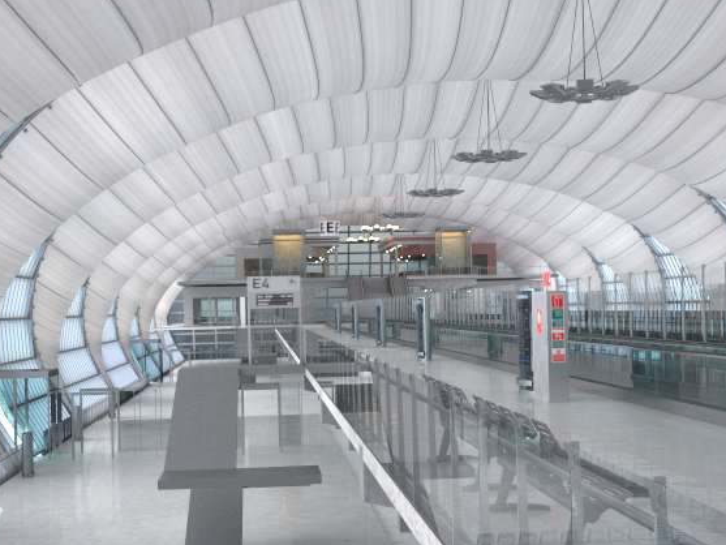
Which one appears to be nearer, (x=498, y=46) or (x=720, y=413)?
(x=720, y=413)

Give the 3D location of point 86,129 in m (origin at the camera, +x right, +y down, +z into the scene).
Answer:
(-10.74, -5.54, 45.29)

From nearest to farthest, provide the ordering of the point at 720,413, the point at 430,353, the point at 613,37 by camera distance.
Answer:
1. the point at 720,413
2. the point at 430,353
3. the point at 613,37

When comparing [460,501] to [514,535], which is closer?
[514,535]

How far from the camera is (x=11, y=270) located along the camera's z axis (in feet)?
160

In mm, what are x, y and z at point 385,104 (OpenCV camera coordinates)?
(1242, -9295, 64446)

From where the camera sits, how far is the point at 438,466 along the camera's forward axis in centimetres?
790

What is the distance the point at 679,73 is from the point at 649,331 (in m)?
31.3

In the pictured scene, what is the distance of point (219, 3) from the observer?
31503 millimetres

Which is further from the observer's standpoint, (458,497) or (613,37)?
(613,37)

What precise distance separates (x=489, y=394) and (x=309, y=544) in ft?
43.6

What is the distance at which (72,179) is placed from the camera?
47.2m

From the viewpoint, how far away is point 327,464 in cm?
4865

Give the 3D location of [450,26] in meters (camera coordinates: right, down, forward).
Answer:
(3.49, -9.80, 46.32)

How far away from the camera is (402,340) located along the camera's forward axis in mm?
48044

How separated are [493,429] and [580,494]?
1648mm

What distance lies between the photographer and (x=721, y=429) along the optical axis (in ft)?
46.5

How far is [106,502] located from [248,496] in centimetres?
493

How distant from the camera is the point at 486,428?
6155 millimetres

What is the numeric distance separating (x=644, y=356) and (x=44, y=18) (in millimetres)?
17610

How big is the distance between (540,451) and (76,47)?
27088 millimetres

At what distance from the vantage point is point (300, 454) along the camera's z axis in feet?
172

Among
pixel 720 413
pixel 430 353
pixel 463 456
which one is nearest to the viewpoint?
pixel 463 456
